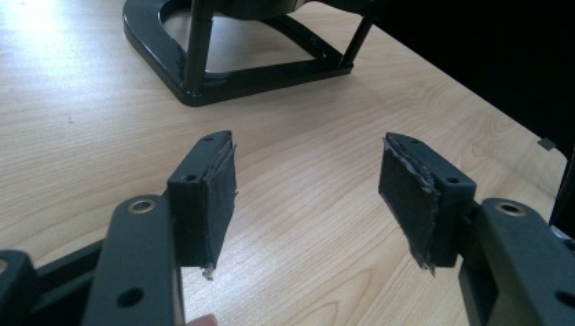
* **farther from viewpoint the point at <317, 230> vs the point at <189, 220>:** point at <317, 230>
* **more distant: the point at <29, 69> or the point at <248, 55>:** point at <248, 55>
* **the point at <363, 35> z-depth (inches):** 16
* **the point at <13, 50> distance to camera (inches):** 9
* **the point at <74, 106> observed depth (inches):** 9
